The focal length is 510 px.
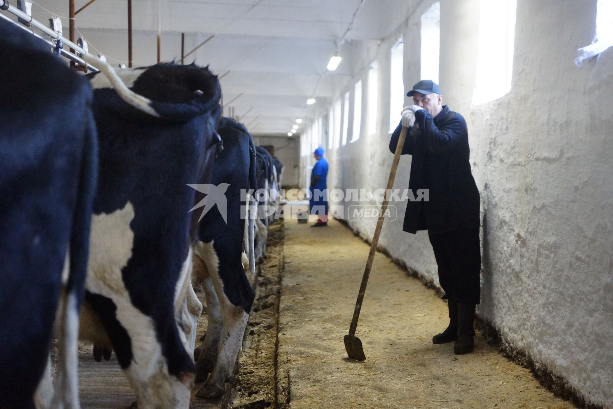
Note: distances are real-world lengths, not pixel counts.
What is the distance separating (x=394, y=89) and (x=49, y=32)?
6047mm

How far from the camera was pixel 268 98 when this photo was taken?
2017cm

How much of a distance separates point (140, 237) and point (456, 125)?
2.78 m

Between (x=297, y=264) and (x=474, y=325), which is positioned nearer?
(x=474, y=325)

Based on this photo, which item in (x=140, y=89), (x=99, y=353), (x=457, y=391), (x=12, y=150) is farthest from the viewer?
(x=457, y=391)

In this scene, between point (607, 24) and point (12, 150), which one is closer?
point (12, 150)

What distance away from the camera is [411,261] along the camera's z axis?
6438mm

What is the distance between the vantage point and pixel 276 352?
13.0ft

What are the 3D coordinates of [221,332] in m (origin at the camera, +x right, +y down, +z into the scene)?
(-0.58, 0.89, 3.53)

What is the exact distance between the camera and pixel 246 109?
22438 mm

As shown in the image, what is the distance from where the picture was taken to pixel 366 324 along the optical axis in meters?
4.57

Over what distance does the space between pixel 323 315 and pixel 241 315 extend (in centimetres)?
189

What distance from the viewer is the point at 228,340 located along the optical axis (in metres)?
3.16

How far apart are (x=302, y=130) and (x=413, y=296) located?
95.0 feet

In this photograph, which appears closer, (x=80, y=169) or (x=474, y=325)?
(x=80, y=169)

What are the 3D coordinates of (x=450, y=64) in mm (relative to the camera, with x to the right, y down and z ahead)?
(1460, -1428, 5188)

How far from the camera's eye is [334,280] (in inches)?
255

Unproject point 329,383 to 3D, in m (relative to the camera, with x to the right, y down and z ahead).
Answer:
(0.14, 1.13, 3.21)

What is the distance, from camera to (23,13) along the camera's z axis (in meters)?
2.77

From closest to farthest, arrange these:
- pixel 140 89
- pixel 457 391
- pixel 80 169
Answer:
pixel 80 169, pixel 140 89, pixel 457 391

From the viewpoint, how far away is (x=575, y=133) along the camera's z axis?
276cm

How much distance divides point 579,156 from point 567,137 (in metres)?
0.18

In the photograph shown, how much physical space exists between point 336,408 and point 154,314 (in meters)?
1.58
